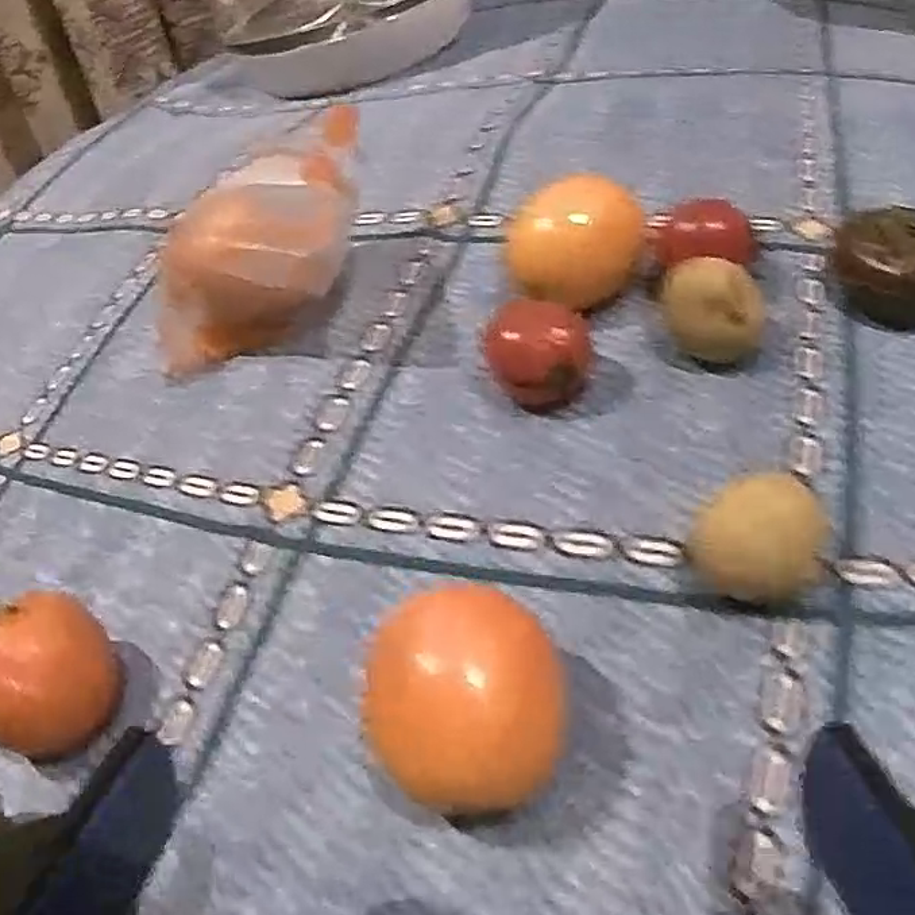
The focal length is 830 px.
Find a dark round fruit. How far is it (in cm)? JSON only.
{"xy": [903, 267], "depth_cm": 19.6}
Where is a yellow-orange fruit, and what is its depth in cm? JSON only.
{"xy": [575, 240], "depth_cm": 21.9}
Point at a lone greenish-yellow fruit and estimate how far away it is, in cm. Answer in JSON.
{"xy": [757, 537], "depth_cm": 15.4}
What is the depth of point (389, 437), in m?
0.222
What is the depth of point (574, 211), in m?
0.220
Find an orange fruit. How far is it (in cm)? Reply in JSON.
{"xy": [467, 699], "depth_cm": 13.4}
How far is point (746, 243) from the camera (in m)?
0.216
